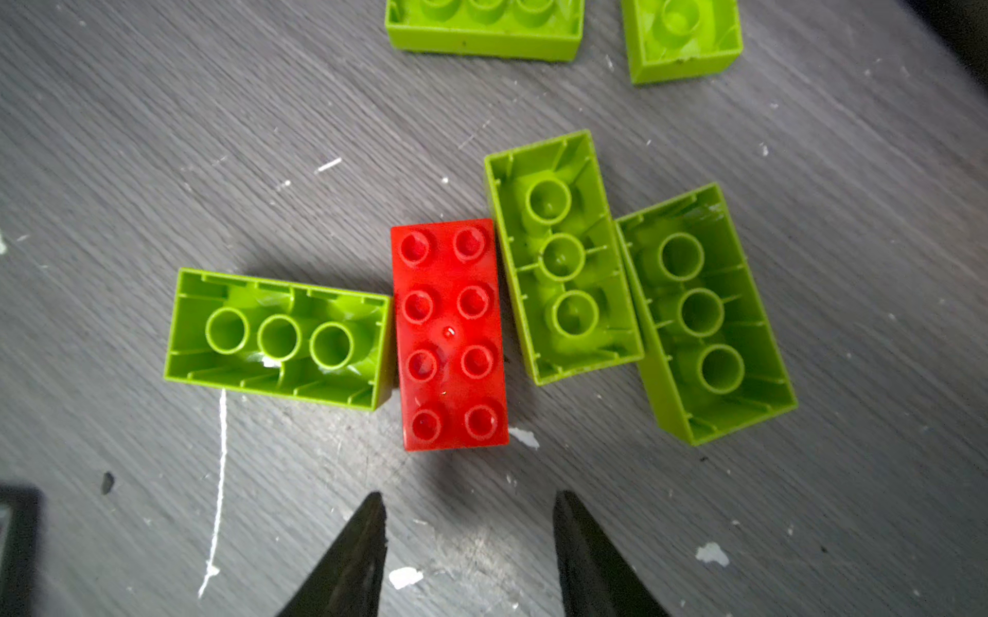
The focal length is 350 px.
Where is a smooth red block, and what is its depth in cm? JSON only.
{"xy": [444, 255], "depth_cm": 10.4}
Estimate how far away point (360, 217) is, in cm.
12.5
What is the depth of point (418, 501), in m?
0.12
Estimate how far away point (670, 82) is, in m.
0.12
